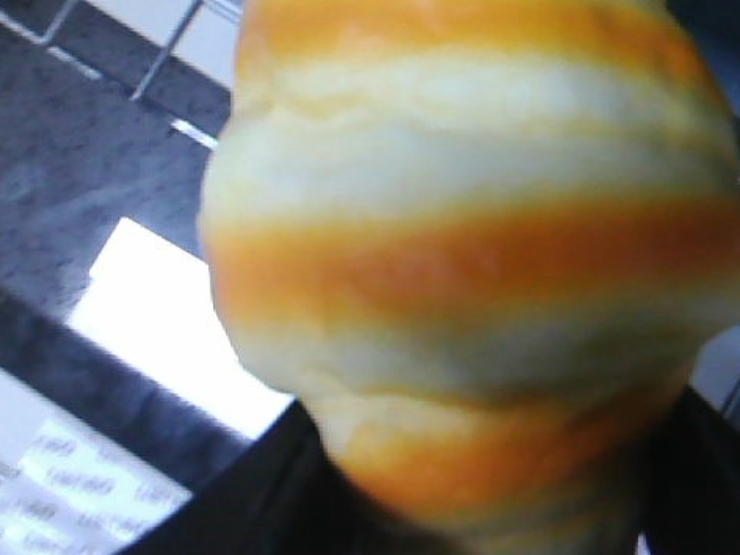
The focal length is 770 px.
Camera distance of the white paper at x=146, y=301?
~22.6 cm

